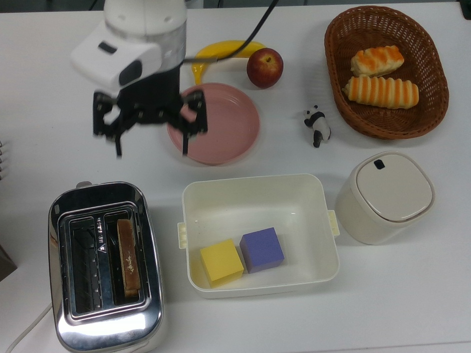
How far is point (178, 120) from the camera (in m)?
0.582
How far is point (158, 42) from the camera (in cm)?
45.8
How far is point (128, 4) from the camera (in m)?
0.430
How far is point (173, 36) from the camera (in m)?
0.465
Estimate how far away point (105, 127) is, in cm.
59.0
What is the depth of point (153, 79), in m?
0.500
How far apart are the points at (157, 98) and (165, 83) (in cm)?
2.2
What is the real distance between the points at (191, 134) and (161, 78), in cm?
12.0
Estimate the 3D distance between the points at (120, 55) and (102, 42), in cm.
2.9
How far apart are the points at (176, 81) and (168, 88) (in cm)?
1.4
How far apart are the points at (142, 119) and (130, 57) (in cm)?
13.9
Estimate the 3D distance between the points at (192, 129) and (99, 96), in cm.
13.1
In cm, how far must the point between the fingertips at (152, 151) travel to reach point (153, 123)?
6.5
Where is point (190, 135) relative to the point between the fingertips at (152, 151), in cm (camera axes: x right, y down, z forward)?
5.6, -2.0, -3.2
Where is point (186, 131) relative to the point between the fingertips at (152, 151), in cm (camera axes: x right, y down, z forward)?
5.1, -2.4, -3.8
